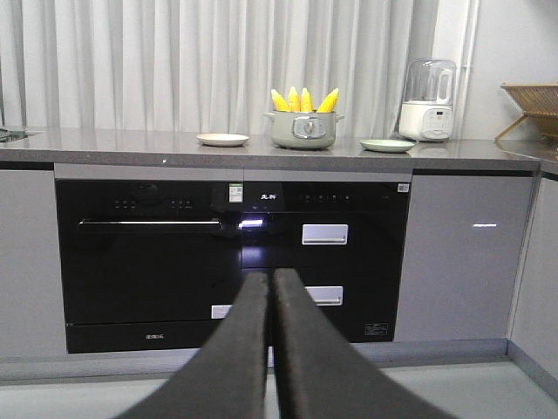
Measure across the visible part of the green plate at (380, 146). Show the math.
Physical size ≈ 18.0 cm
Edges: (362, 146), (412, 146)
Size in the image = 412 − 362 = 50 px
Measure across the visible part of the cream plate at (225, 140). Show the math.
Physical size ≈ 17.9 cm
Edges: (198, 140), (248, 140)
Size in the image = 248 − 198 = 50 px
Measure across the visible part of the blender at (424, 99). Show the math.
Physical size ≈ 23.2 cm
Edges: (402, 98), (454, 101)
Size in the image = √((454 − 402)² + (101 − 98)²) = 52 px
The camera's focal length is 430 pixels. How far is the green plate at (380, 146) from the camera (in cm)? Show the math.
Distance = focal length × physical size ÷ size in the image = 430 × 18.0 ÷ 50 = 154.8 cm
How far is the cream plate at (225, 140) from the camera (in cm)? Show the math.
Distance = focal length × physical size ÷ size in the image = 430 × 17.9 ÷ 50 = 153.9 cm
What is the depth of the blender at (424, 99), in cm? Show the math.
Distance = focal length × physical size ÷ size in the image = 430 × 23.2 ÷ 52 = 191.8 cm
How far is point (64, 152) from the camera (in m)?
1.34
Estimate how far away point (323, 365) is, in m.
0.07
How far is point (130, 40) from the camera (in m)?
1.88
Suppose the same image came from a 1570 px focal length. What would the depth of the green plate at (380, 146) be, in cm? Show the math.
Distance = focal length × physical size ÷ size in the image = 1570 × 18.0 ÷ 50 = 565.2 cm
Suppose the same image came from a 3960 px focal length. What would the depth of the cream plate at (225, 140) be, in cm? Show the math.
Distance = focal length × physical size ÷ size in the image = 3960 × 17.9 ÷ 50 = 1417.7 cm
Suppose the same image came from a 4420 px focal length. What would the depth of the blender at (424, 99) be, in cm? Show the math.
Distance = focal length × physical size ÷ size in the image = 4420 × 23.2 ÷ 52 = 1972.0 cm
